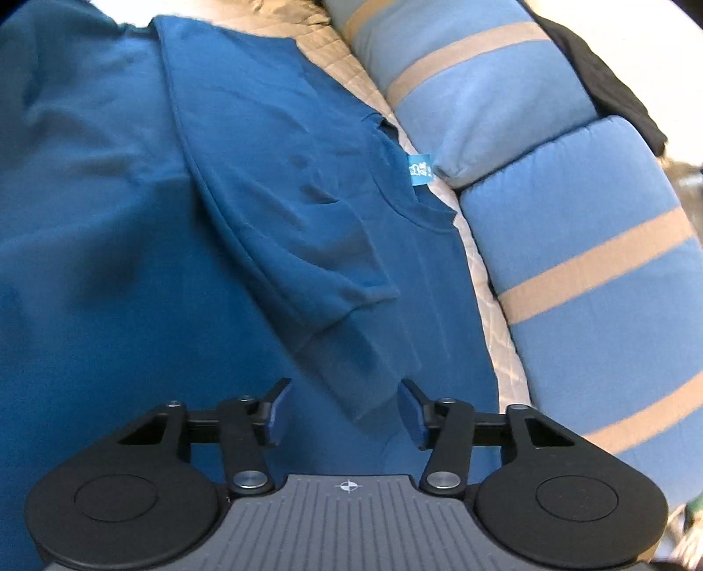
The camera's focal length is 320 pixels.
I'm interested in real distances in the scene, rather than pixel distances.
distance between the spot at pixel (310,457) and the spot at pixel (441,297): 211 millimetres.
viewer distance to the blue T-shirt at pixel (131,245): 153 millimetres.
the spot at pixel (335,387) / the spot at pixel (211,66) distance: 304 millimetres.
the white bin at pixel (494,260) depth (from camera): No white bin in view.
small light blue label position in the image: (419,169)
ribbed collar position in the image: (421,215)
